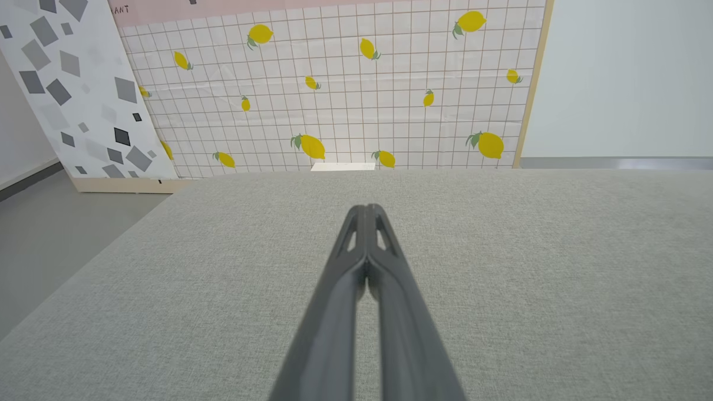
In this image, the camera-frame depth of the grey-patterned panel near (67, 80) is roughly 95 centimetres.
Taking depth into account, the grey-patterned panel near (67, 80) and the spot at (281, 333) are 132 centimetres apart.
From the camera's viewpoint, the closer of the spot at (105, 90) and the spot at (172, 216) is the spot at (172, 216).
